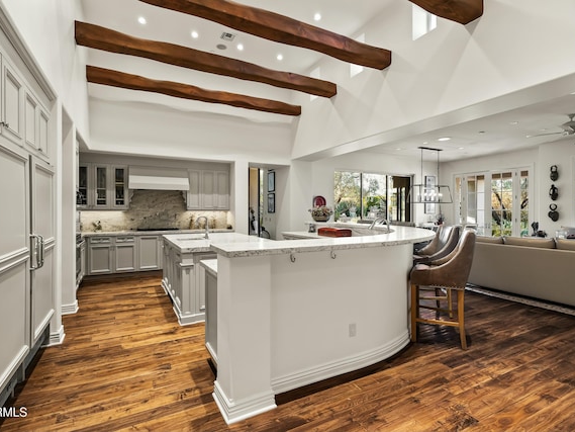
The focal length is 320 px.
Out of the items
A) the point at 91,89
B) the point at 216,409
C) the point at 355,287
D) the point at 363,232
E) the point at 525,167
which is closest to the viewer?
the point at 216,409

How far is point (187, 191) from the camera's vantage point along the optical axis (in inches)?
274

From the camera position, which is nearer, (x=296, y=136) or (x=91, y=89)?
(x=91, y=89)

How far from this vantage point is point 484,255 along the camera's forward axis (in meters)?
4.96

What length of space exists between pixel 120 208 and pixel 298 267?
543cm

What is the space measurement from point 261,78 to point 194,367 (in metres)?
4.18

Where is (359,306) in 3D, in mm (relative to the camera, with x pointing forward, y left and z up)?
(2587, -572, -721)

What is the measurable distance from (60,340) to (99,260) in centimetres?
317

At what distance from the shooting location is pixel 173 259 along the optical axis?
4.23 meters

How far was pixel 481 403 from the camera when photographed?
2175 millimetres

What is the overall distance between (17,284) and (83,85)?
3680mm

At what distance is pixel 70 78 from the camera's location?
140 inches

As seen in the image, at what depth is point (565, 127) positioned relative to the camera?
5321mm

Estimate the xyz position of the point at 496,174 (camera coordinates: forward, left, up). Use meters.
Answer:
(9.04, -5.77, 1.14)

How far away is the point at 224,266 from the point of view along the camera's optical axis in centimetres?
201

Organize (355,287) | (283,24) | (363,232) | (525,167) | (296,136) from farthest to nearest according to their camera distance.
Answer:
(525,167), (296,136), (363,232), (283,24), (355,287)

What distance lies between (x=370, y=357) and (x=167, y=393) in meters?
1.58

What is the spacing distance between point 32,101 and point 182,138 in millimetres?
3984

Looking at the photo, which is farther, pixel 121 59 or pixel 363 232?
pixel 121 59

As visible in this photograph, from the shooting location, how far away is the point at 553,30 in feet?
9.11

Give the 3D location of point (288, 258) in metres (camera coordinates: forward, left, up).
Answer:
(2.22, 0.00, -0.29)

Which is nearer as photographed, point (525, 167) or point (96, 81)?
point (96, 81)

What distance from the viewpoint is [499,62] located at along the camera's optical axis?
315 cm
